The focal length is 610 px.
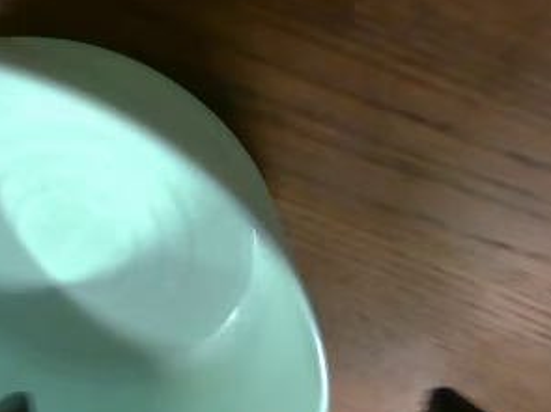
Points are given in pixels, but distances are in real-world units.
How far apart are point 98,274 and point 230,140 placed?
0.056 metres

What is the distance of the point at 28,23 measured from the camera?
122 mm

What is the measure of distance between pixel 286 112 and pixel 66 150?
50 millimetres

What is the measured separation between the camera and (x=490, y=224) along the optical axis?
5.45 inches

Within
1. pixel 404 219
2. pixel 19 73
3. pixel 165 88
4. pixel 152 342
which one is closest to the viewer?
pixel 19 73

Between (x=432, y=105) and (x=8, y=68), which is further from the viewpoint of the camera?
(x=432, y=105)

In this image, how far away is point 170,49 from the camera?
0.123m

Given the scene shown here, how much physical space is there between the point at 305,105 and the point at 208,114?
20mm

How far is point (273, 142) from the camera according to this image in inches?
5.20

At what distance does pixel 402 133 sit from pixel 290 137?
23mm

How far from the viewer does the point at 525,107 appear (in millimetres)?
124

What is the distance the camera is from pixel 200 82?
12.6 centimetres

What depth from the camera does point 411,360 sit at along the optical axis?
0.527 ft

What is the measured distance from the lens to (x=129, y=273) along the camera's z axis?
0.497 ft

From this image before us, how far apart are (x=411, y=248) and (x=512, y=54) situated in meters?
0.048

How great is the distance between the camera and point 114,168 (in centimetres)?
13.6

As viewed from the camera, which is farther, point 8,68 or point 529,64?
point 529,64

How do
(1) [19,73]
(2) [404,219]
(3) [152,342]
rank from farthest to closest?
(3) [152,342] → (2) [404,219] → (1) [19,73]

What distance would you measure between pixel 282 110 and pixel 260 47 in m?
0.014

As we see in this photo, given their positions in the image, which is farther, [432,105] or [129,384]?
[129,384]

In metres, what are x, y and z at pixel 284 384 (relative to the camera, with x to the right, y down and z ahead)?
(0.002, 0.037, 0.124)

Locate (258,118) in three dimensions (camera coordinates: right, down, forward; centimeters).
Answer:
(-0.4, -1.9, 13.0)

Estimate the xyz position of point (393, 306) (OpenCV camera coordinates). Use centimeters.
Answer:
(2.9, 2.5, 15.2)
